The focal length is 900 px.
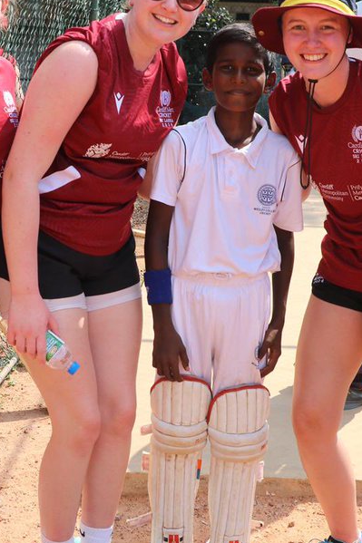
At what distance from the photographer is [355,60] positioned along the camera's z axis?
8.03 ft

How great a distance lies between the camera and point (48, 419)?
4.19 meters

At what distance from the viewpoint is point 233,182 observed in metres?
2.57

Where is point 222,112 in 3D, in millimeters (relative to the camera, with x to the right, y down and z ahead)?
(123, -464, 2615)

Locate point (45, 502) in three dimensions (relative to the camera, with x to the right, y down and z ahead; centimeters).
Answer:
(-39, 67, 262)

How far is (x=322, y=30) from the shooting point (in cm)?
240

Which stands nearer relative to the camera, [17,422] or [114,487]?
[114,487]

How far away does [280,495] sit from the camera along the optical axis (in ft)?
11.6

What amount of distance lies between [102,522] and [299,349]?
81 cm

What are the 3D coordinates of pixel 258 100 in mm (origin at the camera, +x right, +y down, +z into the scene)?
(230, -511, 2661)

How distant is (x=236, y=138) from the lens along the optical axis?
2611 millimetres

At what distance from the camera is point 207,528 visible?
331 cm

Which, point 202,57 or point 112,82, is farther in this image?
point 202,57

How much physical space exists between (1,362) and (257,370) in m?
2.42

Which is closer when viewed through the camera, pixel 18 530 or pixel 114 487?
pixel 114 487

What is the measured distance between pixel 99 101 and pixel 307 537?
1779mm

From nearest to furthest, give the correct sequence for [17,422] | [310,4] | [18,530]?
[310,4]
[18,530]
[17,422]

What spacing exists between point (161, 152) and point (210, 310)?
476 millimetres

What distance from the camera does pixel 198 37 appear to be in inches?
579

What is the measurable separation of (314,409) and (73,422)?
2.29ft

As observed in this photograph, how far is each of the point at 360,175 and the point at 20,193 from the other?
0.91 m

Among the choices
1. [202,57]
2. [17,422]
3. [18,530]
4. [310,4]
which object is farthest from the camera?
[202,57]

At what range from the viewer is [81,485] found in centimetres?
264
